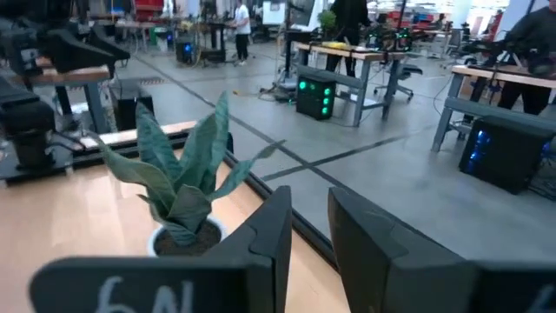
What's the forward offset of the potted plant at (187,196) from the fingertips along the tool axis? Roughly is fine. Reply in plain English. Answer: About 134 millimetres along the axis.
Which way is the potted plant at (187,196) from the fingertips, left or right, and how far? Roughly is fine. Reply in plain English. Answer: Around 94 millimetres left.
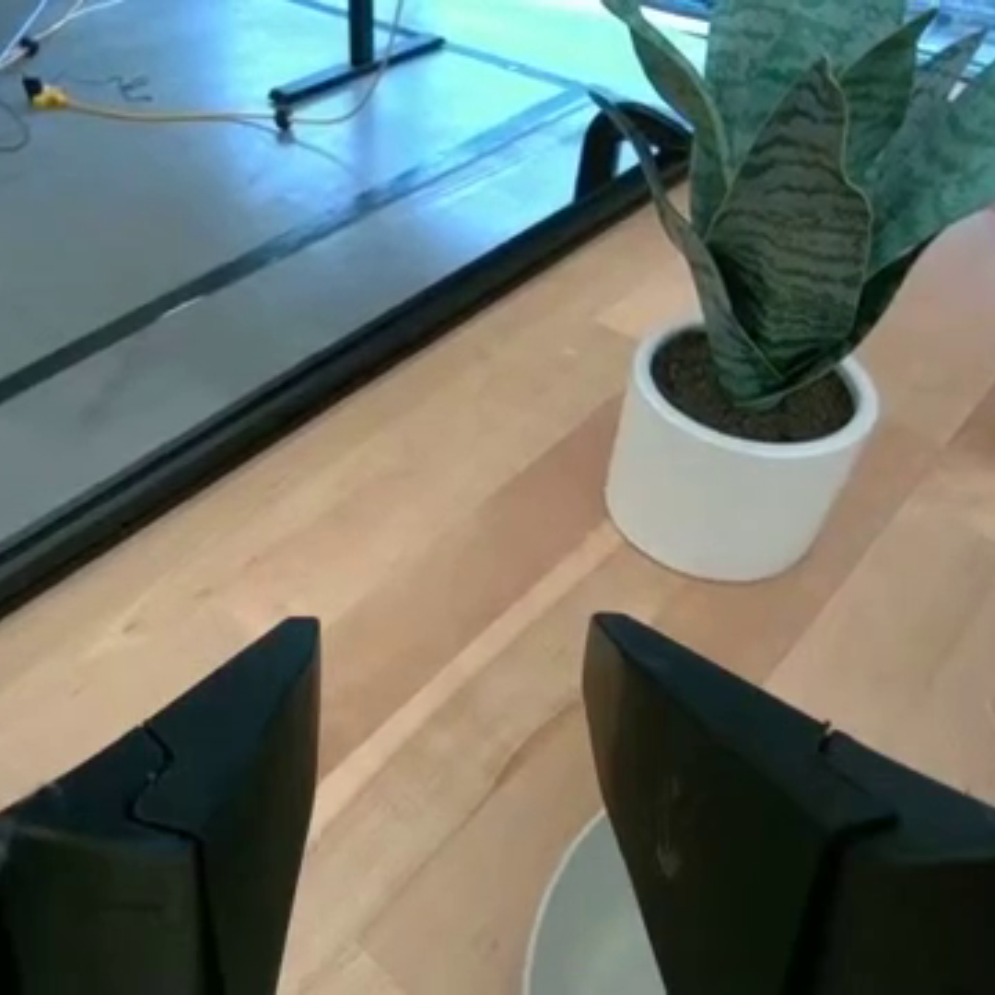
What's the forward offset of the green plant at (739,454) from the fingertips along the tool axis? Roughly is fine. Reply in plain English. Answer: About 220 millimetres along the axis.
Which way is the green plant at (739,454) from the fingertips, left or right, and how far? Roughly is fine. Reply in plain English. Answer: Around 124 millimetres right.
